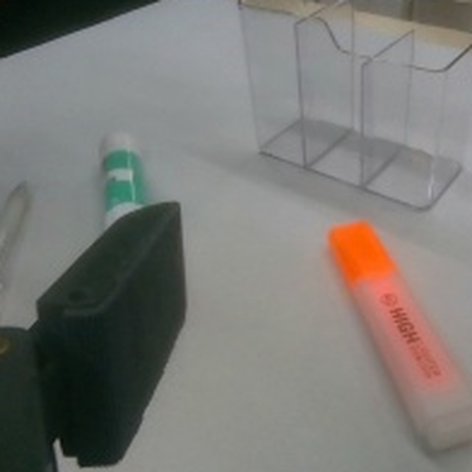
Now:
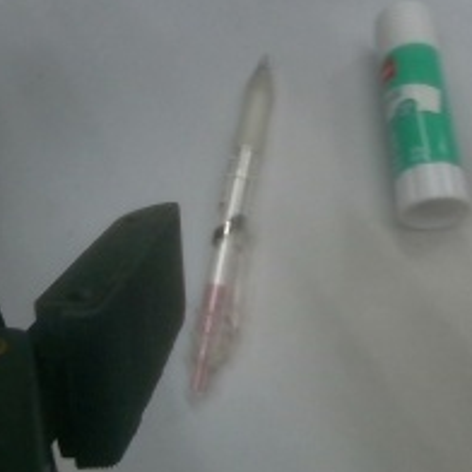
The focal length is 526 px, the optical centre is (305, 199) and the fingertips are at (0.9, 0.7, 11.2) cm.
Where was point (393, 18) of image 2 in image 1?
[110, 140]
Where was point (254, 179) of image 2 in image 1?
[8, 250]
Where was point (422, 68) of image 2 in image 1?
[123, 160]
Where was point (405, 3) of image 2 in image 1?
[117, 132]
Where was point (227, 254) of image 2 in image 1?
out of view
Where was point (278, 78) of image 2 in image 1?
[34, 194]
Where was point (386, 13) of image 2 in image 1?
[106, 138]
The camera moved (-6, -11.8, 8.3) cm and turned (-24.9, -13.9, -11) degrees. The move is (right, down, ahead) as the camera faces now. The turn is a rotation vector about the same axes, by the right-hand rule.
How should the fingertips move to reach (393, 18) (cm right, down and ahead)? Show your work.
Match in image 1: (110, 140)
Lens distortion: small
Corrected for the turn = (110, 140) rotated by (24.9, 13.9, 11) degrees = (266, -139)
Parallax in y = -139 - 18 = -157 px
Pixels from centre = -139 - 199 = -338 px
Depth = (focal length × move down - pixels from centre × move ahead) / parallax = (526 × (-11.8) - (-338) × 8.3) / (-157) = (-6206.8 - (-2805.4)) / (-157) = -3401.4 / (-157) = 21.7 cm
Right of the camera = (x - centre x) × depth / focal length = (393 - 305) × 21.7 / 526 = 3.6 cm
Down from the camera = (y - centre y) × depth / focal length = (18 - 199) × 21.7 / 526 = -7.5 cm
Offset = (right, down, depth) - fingertips = (3.6, -7.5, 21.7) - (0.9, 0.7, 11.2) = (2.7, -8.2, 10.5) cm
If I closed now, would that point be between the fingertips? no
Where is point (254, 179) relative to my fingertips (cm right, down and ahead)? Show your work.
Match in image 1: (8, 250)
Lens distortion: small
Corrected for the turn = (8, 250) rotated by (24.9, 13.9, 11) degrees = (162, -25)
Parallax in y = -25 - 179 = -204 px
Pixels from centre = -25 - 199 = -224 px
Depth = (focal length × move down - pixels from centre × move ahead) / parallax = (526 × (-11.8) - (-224) × 8.3) / (-204) = (-6206.8 - (-1859.2)) / (-204) = -4347.6 / (-204) = 21.3 cm
Right of the camera = (x - centre x) × depth / focal length = (254 - 305) × 21.3 / 526 = -2.1 cm
Down from the camera = (y - centre y) × depth / focal length = (179 - 199) × 21.3 / 526 = -0.8 cm
Offset = (right, down, depth) - fingertips = (-2.1, -0.8, 21.3) - (0.9, 0.7, 11.2) = (-3.0, -1.5, 10.1) cm
If I closed now, would that point be between the fingertips? no
